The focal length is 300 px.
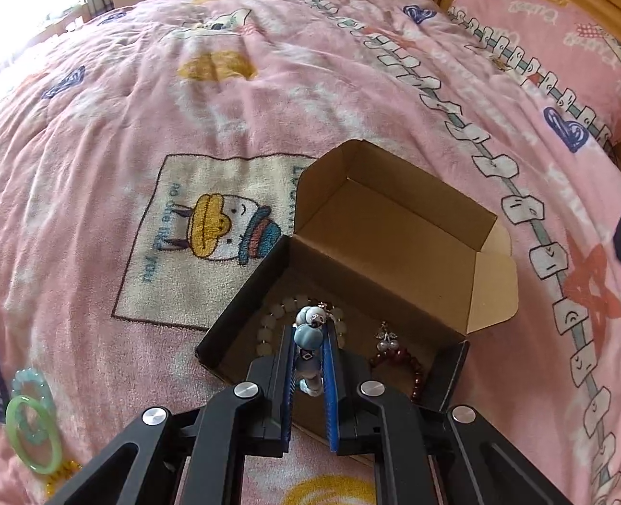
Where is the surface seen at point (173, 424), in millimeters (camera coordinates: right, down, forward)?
(-34, 43, 59)

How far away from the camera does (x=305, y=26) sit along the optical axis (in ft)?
1.538

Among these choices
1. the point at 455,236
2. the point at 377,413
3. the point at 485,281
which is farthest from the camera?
the point at 455,236

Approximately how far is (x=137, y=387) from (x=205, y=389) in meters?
0.052

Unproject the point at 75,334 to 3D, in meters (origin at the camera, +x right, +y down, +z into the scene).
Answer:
(-0.188, 0.064, 0.174)

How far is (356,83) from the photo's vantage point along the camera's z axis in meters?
0.357

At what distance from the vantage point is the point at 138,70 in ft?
1.226

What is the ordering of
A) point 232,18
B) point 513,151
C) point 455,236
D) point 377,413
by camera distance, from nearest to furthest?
point 377,413 < point 455,236 < point 513,151 < point 232,18

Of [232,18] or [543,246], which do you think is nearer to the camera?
[543,246]

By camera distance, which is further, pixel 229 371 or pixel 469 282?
pixel 469 282

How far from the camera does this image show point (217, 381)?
179 millimetres

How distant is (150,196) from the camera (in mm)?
248

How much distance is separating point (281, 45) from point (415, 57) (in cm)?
24.3

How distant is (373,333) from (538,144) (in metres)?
0.434

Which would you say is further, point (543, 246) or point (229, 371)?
point (543, 246)

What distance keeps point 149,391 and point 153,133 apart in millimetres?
278

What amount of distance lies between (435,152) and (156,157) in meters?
0.311

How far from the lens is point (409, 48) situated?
0.458m

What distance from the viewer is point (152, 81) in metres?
0.351

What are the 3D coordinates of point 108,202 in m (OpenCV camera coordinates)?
(-0.196, -0.051, 0.236)

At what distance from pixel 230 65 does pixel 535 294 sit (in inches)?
20.03

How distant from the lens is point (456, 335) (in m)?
0.180

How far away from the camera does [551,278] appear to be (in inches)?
9.49
